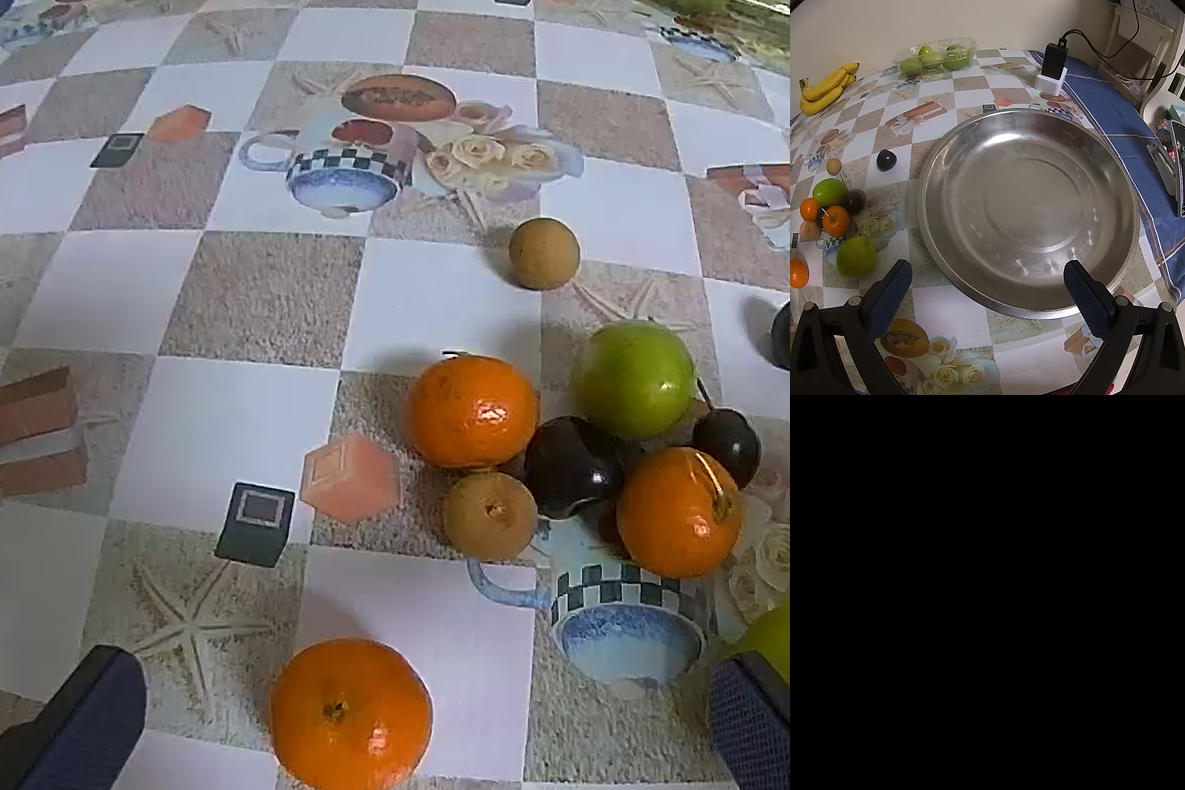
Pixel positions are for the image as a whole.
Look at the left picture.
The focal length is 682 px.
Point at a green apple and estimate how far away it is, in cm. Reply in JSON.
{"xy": [634, 379], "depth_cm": 17.5}
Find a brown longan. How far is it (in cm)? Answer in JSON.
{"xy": [490, 516], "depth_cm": 18.2}
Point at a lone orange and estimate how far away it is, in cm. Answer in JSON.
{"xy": [352, 714], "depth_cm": 14.7}
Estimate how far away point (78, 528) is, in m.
0.20
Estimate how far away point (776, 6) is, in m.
0.32
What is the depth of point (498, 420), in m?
0.19
